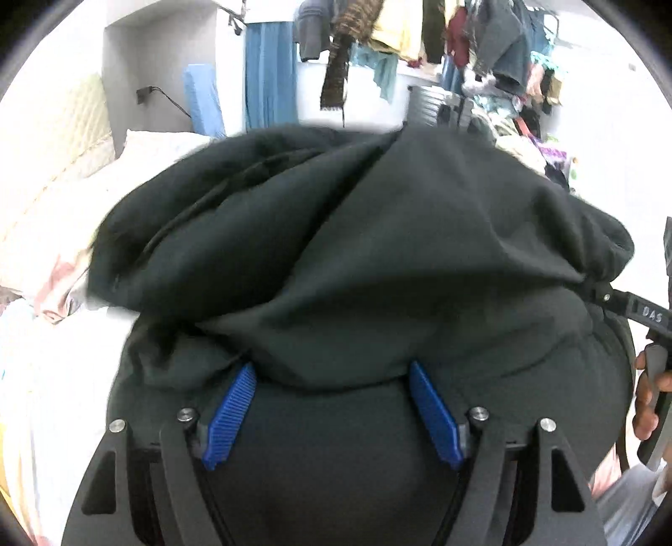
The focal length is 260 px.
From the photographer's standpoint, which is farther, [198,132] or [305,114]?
[305,114]

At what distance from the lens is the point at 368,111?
182.0cm

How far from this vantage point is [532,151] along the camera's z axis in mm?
1210

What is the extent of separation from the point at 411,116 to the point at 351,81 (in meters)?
0.594

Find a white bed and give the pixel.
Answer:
[54,357]

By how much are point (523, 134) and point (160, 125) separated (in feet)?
8.021

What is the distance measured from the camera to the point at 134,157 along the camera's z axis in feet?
1.755

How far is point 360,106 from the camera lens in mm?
1780

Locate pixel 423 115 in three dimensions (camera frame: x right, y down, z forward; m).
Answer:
(0.716, -1.405, 1.591)

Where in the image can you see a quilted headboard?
(54, 125)

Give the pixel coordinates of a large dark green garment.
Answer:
[357, 235]

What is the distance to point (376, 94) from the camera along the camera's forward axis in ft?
5.554

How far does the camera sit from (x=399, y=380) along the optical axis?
107mm

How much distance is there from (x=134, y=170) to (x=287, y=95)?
5.179 ft

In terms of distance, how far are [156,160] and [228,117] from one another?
86.9 centimetres

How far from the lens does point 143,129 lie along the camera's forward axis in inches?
34.99

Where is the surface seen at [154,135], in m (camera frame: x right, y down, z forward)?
(-0.625, -0.550, 0.612)

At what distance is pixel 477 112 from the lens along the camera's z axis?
54.26 inches

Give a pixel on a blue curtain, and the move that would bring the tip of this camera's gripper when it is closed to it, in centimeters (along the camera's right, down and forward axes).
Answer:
(269, 76), offset (-48.1, -165.8, 125.1)
